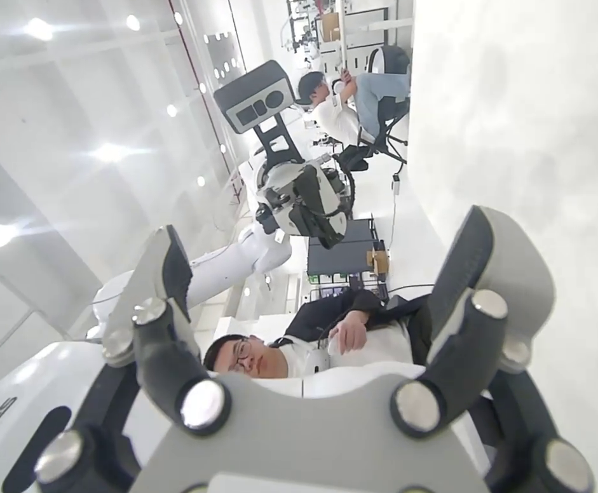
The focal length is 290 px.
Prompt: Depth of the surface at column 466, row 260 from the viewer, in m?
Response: 0.085 meters.

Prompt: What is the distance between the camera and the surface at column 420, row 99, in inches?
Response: 16.6 inches.

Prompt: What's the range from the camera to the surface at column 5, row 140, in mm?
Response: 3000 millimeters.

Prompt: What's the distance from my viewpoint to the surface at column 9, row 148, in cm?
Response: 304.1 centimeters.

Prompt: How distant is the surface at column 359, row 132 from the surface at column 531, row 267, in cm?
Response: 264.5 centimeters.

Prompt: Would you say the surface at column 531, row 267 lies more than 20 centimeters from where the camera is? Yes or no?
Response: No.

